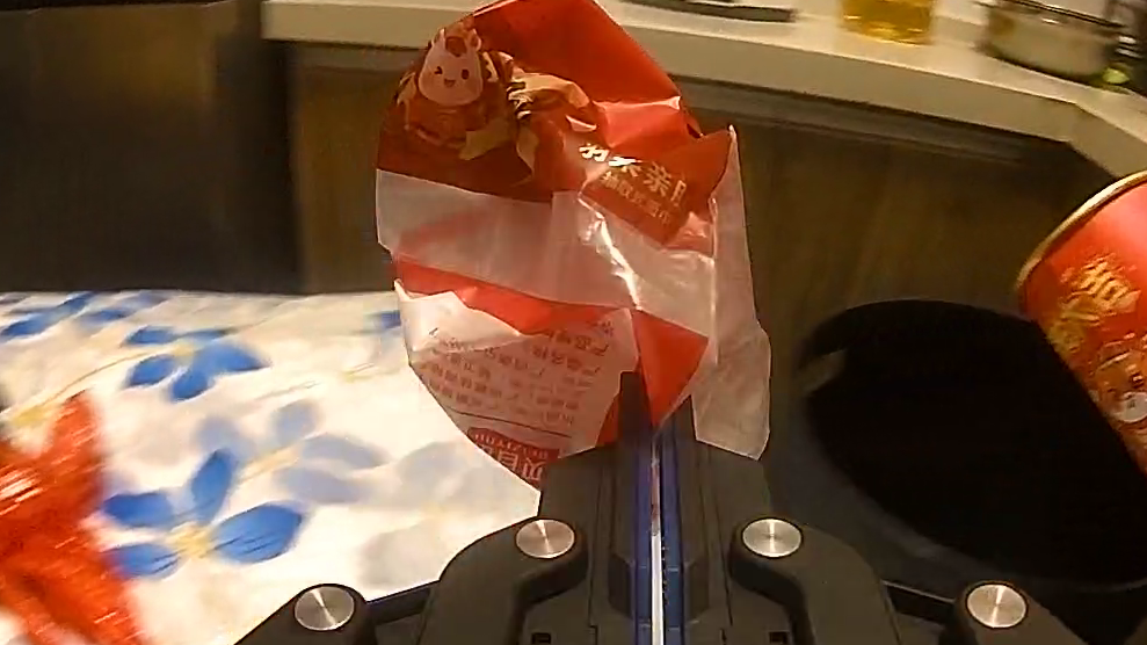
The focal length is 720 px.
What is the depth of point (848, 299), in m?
0.857
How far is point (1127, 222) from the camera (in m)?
0.166
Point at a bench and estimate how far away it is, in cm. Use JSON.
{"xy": [290, 383], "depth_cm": 37.3}
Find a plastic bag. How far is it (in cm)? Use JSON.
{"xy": [557, 255], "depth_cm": 11.7}
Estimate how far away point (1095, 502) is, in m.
0.334
